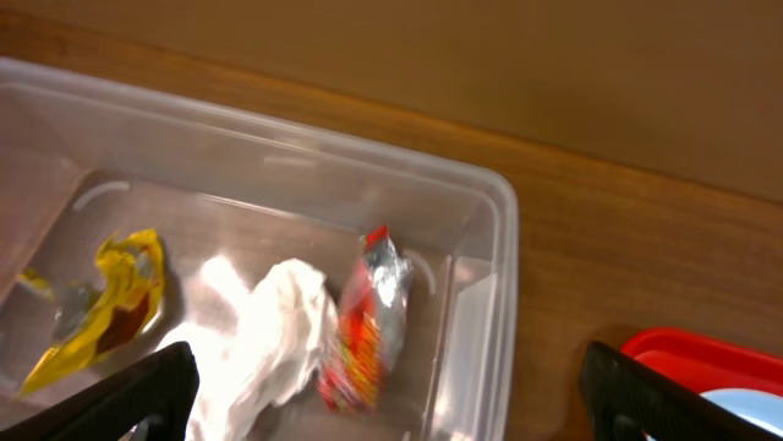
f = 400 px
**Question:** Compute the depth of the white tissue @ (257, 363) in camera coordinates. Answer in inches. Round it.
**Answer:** 9

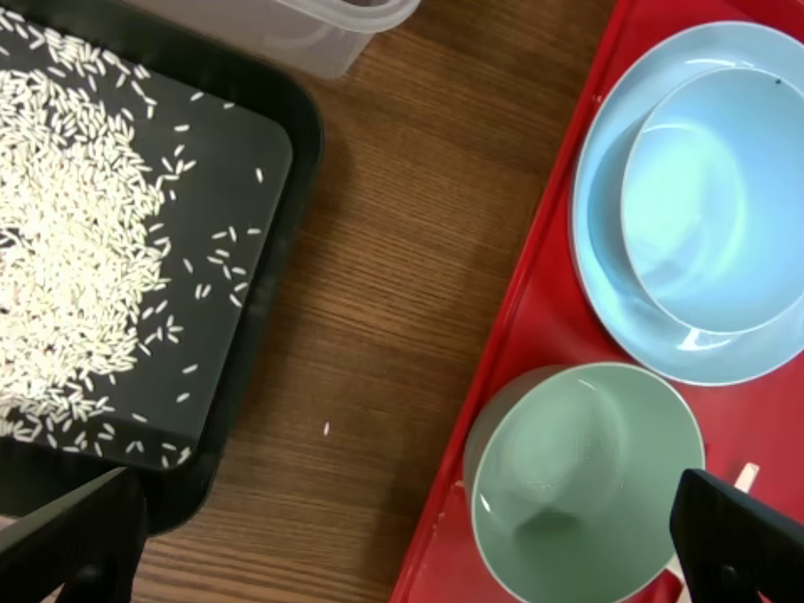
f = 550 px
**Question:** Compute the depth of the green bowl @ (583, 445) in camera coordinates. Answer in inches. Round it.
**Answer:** 12

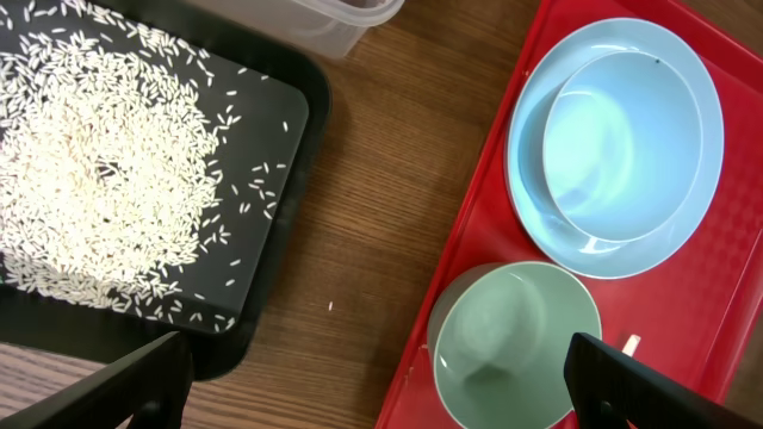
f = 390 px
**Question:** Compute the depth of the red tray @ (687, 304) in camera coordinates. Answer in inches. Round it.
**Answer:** 13

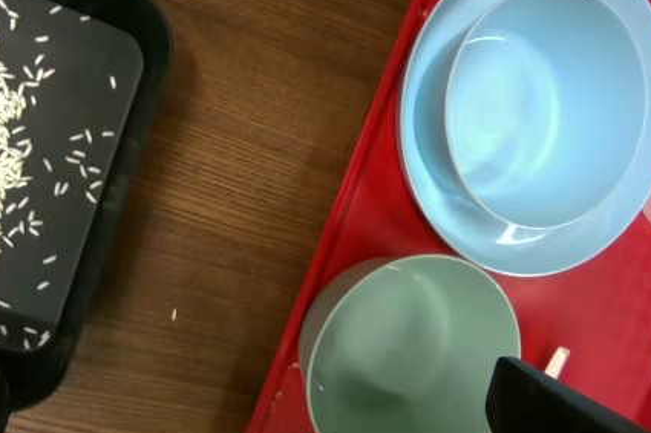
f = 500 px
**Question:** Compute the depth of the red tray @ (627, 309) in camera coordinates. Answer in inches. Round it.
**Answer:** 13

